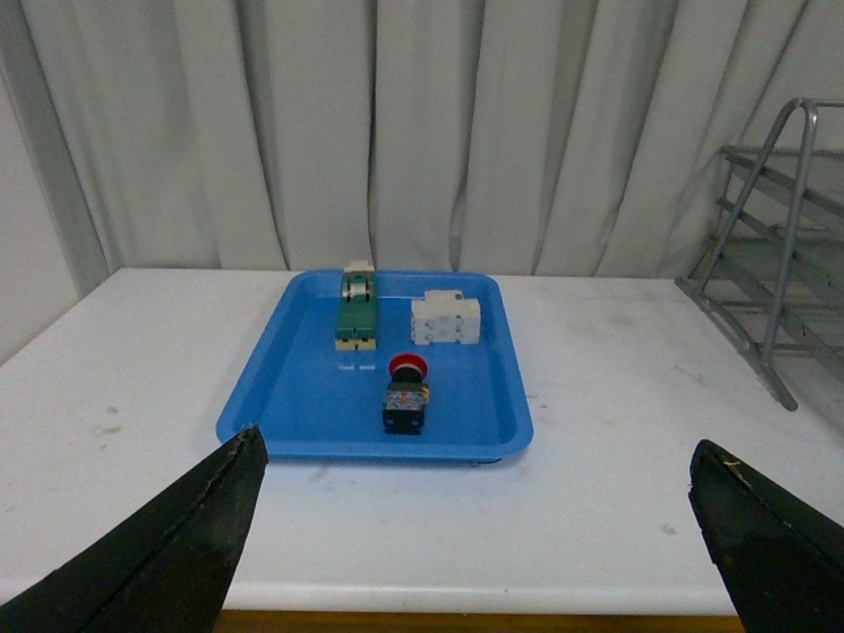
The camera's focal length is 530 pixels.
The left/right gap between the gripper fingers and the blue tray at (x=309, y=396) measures 118 millimeters left.
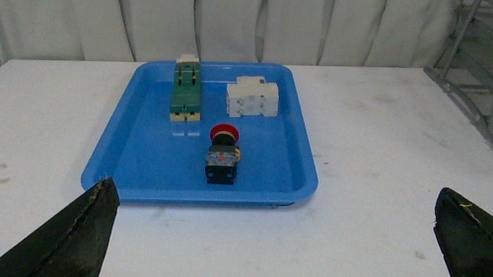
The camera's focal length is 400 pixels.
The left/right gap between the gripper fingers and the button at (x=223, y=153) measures 21 millimeters left.
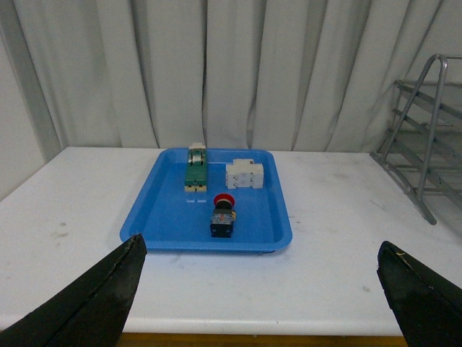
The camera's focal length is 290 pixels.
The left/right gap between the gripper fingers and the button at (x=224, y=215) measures 18 millimeters left.
